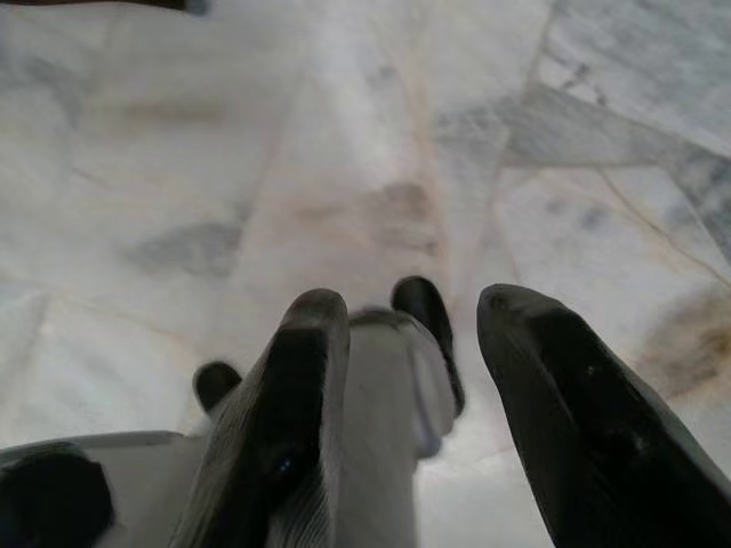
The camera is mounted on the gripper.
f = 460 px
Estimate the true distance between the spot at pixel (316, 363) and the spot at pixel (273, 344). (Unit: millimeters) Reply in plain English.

Straight-line distance, the spot at pixel (316, 363) to the spot at pixel (273, 344): 10 millimetres.

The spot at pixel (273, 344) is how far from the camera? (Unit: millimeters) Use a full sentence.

The range from the camera to the spot at pixel (273, 344) is 73 millimetres.

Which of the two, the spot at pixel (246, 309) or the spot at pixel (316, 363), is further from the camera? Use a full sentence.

When the spot at pixel (246, 309) and the spot at pixel (316, 363) are compared by camera distance, the farther is the spot at pixel (246, 309).

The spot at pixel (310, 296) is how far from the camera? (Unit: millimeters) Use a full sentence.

Along the camera's viewing axis, the spot at pixel (310, 296) is 94 millimetres out.

